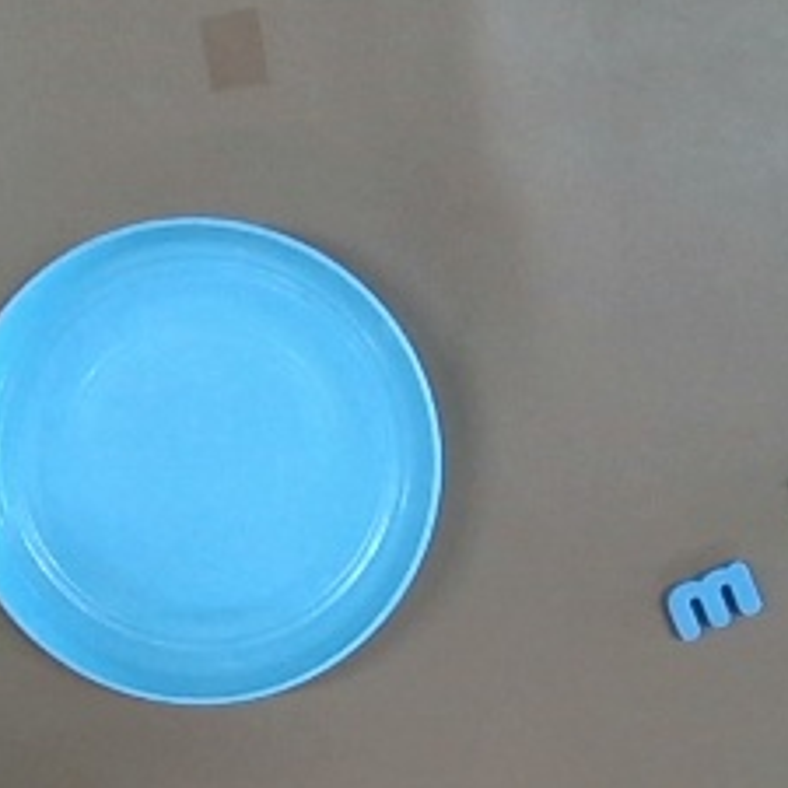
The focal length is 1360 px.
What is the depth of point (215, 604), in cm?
57.0
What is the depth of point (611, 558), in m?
0.571
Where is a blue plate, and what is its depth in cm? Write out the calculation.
Position in the image: (201, 457)
Endpoints: (196, 218), (196, 702)
Size in pixels = 702 - 218 = 484 px
True size ≈ 19.7 cm
Depth = focal length · true size / size in pixels = 1360 · 19.7 / 484 = 55.4 cm
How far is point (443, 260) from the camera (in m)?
0.555
